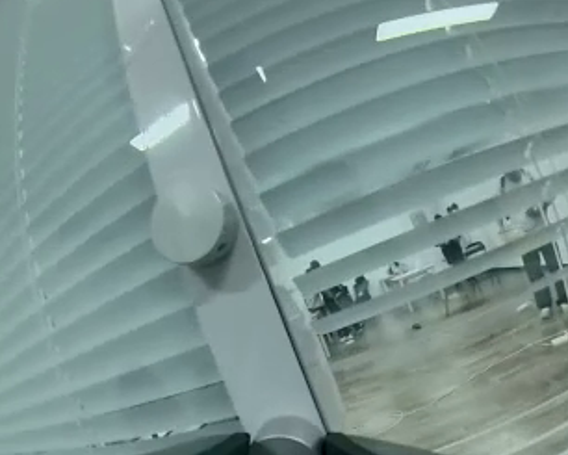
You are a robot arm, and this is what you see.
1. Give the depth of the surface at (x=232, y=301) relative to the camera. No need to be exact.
Depth: 10 cm.
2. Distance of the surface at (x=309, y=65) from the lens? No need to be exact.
15 cm from the camera.
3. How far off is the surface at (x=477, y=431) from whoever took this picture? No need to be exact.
Roughly 10 cm.
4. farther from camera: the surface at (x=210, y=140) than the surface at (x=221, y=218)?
Yep
